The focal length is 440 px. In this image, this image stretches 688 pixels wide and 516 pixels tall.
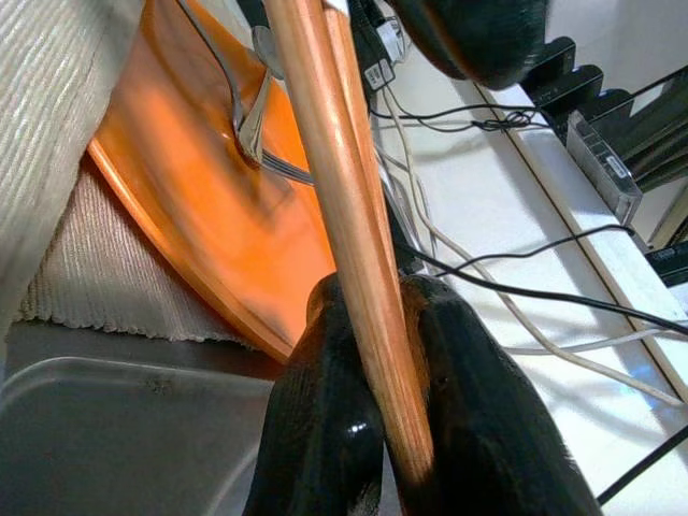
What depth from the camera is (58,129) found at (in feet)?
0.363

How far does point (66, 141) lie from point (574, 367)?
1.592ft

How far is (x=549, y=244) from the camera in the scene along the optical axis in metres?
0.496

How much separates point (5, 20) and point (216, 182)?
0.099 m

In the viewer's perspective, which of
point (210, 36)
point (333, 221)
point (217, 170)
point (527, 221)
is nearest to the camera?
point (333, 221)

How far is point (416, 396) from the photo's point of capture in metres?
0.060

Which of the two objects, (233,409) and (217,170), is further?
(217,170)

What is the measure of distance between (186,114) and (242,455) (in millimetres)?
147

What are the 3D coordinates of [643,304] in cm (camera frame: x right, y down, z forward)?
(29.3, 5.1, 42.1)

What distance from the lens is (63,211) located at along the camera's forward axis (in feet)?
0.347

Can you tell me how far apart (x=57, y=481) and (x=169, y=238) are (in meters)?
0.069

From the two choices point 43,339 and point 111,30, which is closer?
point 43,339

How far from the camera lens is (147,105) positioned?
169 millimetres

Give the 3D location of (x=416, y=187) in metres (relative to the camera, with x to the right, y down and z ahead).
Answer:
(0.097, -0.088, 0.584)

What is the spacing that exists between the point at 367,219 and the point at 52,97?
0.326 ft

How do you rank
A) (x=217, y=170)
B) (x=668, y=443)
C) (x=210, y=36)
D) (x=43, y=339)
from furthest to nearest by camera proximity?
(x=668, y=443), (x=210, y=36), (x=217, y=170), (x=43, y=339)

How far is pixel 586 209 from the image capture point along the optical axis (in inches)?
18.62

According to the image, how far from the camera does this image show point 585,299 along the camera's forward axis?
1.299 ft

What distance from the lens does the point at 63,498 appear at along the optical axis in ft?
0.269

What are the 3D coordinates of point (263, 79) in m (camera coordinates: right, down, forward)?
(-0.054, -0.116, 0.287)

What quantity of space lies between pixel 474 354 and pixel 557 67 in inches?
26.25

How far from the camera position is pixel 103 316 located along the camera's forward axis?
0.104 meters

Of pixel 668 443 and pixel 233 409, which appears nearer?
pixel 233 409
